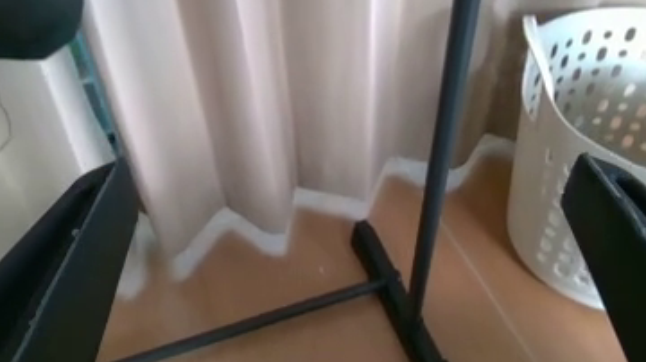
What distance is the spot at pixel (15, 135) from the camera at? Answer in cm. 74.3 cm.
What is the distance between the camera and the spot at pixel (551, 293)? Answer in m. 0.940 m.
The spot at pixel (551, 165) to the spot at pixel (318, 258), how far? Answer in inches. 16.3 in.
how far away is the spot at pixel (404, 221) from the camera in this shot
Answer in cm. 105.4 cm.
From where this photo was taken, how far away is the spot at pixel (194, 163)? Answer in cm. 89.9 cm.
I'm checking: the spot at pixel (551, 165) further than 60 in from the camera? No.
